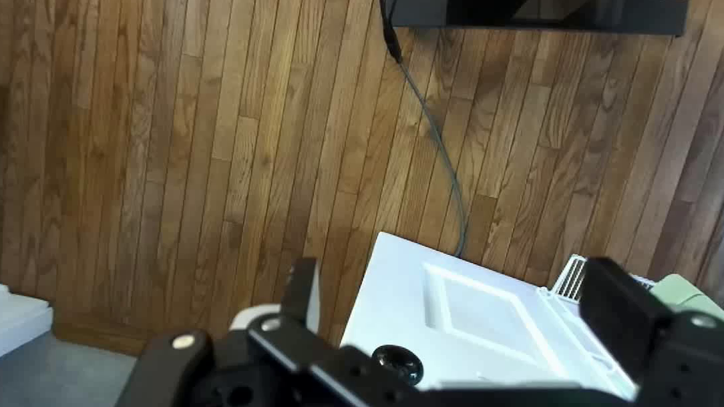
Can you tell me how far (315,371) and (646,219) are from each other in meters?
1.298

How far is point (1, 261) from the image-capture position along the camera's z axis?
1.419 meters

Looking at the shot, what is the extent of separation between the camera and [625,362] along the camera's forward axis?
0.440 ft

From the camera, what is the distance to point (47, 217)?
137.2 centimetres

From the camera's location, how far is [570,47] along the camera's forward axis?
113.4 cm

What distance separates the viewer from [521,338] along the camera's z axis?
834 mm

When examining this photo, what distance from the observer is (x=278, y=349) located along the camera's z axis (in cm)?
10.6

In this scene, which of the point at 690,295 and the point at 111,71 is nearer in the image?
the point at 690,295

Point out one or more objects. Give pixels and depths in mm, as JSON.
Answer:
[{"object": "wooden floor", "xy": [228, 129], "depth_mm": 1254}]

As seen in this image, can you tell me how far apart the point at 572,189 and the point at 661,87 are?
0.296 m

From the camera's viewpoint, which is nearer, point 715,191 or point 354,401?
point 354,401

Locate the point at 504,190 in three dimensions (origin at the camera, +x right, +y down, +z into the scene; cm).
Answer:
(35.0, -3.2, 120.6)

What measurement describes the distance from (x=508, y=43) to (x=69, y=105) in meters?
1.127

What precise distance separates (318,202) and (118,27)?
0.667 meters

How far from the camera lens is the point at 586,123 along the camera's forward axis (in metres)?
1.160

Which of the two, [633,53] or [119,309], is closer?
[633,53]

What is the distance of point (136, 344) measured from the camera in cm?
141.4

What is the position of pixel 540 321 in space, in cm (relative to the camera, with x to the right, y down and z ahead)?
(34.4, 22.7, 93.9)
